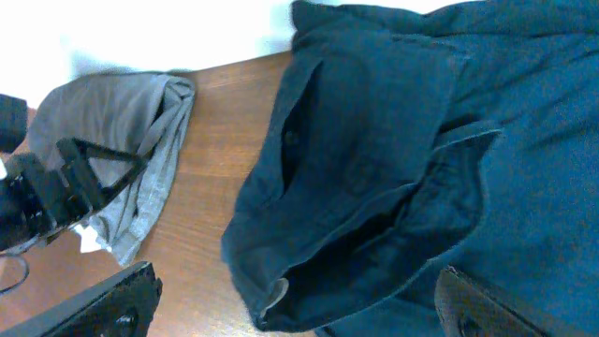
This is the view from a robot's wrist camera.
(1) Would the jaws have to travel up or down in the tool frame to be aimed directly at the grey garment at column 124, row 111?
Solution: down
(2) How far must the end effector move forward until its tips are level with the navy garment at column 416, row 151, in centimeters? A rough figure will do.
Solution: 11
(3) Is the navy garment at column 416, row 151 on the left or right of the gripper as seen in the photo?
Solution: right
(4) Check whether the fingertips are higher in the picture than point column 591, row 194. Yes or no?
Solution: no
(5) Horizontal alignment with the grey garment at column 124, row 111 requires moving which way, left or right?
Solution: left
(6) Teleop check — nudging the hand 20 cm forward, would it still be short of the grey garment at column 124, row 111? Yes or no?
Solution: yes
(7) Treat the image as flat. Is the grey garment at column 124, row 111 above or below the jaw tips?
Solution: above
